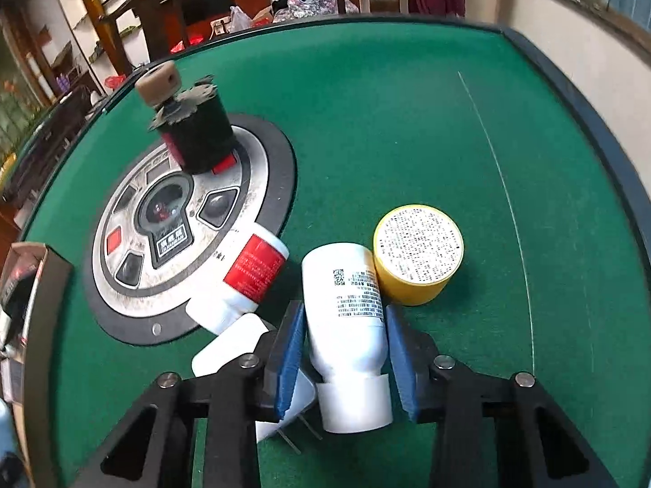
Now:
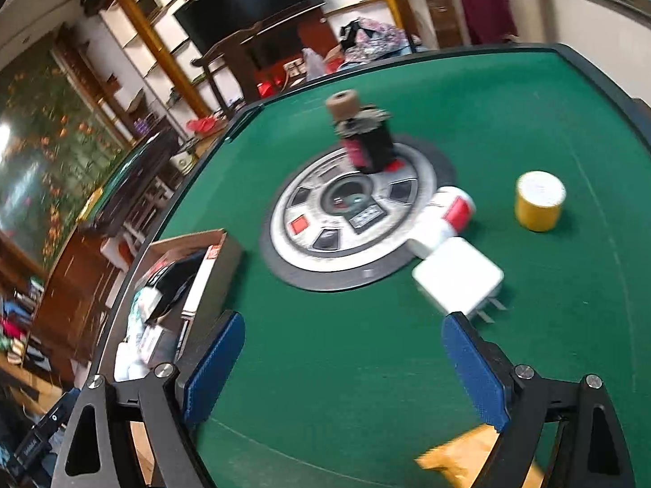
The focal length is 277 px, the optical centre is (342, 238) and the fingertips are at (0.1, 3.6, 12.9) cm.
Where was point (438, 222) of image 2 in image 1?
[220, 286]
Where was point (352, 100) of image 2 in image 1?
[163, 77]
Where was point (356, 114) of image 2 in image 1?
[178, 95]
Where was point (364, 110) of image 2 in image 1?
[193, 87]
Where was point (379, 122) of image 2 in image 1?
[197, 105]
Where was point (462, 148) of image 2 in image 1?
[331, 137]
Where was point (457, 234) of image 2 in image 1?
[252, 307]
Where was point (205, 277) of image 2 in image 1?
[30, 306]
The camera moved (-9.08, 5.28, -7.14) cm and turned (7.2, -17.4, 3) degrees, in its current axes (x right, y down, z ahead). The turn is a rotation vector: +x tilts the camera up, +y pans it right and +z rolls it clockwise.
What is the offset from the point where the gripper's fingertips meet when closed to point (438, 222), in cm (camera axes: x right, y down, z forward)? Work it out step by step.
Match in image 1: (220, 286)
Lens distortion: too large to triangulate
Depth by eye ≈ 19.8 cm
Right of the camera ≈ 7.1 cm
Down from the camera ≈ -1.2 cm
From the fingertips = (right, down, depth) − fingertips = (7.1, -1.2, 19.8) − (0.1, 3.6, 12.9) = (7.0, -4.8, 6.9) cm
Would closing now pinch that exact spot? no
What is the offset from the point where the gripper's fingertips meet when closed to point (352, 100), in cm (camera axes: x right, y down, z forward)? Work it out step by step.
Match in image 1: (163, 77)
Lens distortion: too large to triangulate
Depth by eye ≈ 25.6 cm
Right of the camera ≈ 1.0 cm
Down from the camera ≈ -14.0 cm
From the fingertips = (right, down, depth) − fingertips = (1.0, -14.0, 25.6) − (0.1, 3.6, 12.9) = (0.9, -17.6, 12.7) cm
Would closing now pinch that exact spot? no
